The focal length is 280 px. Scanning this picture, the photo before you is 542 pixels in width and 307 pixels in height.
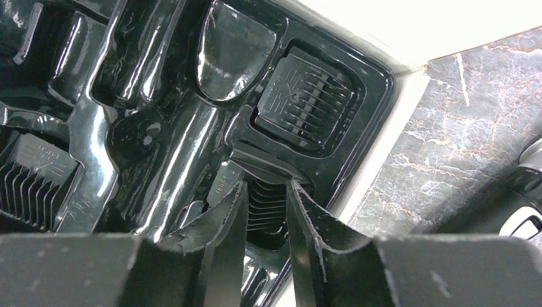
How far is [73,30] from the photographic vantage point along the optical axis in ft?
0.541

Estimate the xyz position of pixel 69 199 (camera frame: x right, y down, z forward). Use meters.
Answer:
(-0.112, 0.025, 0.153)

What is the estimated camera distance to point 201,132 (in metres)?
0.180

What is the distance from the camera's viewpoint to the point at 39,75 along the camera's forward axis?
0.524ft

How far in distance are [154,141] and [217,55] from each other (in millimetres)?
65

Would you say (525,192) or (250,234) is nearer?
(250,234)

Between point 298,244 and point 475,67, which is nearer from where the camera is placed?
point 298,244

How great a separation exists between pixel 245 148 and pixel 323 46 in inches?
2.64

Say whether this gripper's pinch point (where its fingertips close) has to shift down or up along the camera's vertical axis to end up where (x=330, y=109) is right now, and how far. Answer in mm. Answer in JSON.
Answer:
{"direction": "up", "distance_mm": 42}

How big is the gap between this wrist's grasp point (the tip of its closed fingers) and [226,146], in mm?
31

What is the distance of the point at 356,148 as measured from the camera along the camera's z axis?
0.148m

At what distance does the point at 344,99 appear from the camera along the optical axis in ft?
0.491

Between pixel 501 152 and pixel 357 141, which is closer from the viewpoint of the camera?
pixel 357 141

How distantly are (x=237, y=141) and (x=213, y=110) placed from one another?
0.128 ft

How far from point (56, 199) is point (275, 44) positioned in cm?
15.0

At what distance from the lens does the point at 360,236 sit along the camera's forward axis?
76 mm

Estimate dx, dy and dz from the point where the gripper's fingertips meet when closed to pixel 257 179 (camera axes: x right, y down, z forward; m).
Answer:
(-0.006, -0.003, 0.003)

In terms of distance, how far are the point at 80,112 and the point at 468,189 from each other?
26.9 centimetres

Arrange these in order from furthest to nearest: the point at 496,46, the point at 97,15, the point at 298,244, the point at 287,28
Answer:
the point at 496,46 > the point at 97,15 > the point at 287,28 > the point at 298,244

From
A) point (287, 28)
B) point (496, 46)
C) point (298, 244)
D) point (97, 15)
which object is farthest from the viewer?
point (496, 46)

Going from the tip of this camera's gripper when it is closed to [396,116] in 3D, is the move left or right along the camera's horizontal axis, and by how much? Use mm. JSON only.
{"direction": "right", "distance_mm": 67}

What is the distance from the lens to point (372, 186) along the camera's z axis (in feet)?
0.692

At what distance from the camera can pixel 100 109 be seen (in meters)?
0.145

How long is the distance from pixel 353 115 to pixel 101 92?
5.32 inches

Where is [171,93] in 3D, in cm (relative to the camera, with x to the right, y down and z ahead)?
(-5.7, -3.6, 16.1)

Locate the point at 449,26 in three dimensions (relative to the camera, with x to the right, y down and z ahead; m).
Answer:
(0.075, -0.053, 0.113)

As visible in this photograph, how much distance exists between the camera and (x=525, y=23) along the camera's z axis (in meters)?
0.097
